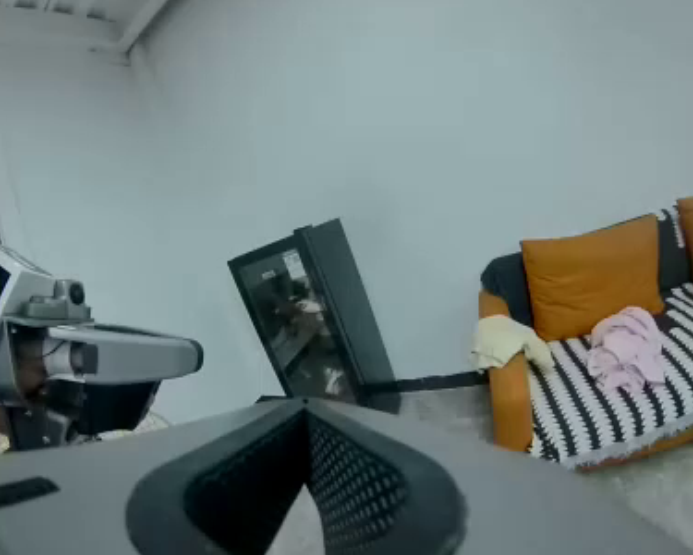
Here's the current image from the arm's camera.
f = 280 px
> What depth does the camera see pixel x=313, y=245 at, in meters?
Depth: 0.96 meters.
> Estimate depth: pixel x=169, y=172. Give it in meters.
Close to 1.49 meters.
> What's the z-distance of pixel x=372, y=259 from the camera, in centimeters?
130 centimeters, roughly.
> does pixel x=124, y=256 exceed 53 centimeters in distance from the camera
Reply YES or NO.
YES
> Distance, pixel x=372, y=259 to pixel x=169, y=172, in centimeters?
Around 138 centimeters.
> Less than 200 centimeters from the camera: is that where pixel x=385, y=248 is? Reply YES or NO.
YES
